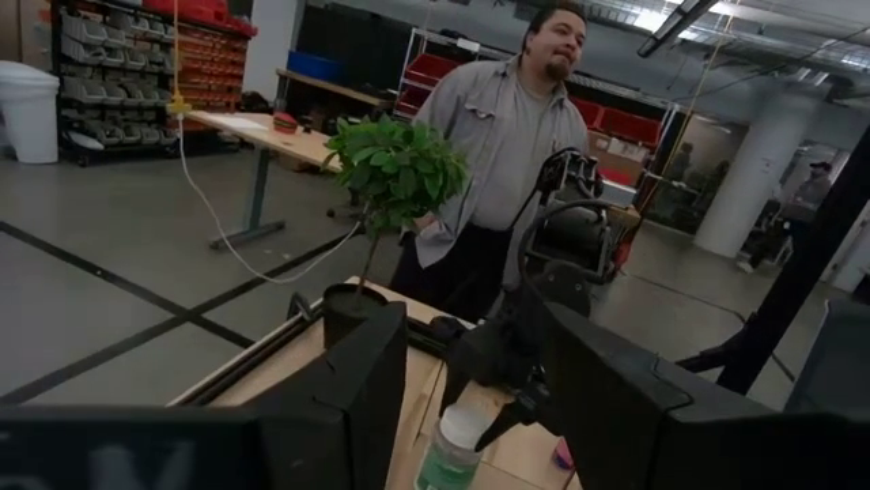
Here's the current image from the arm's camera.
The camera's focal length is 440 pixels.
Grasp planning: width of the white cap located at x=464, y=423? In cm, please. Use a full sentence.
The white cap located at x=464, y=423 is roughly 4.4 cm across.

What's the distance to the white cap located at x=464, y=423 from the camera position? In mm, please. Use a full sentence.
Relative to the camera, the white cap located at x=464, y=423 sits at a depth of 479 mm.

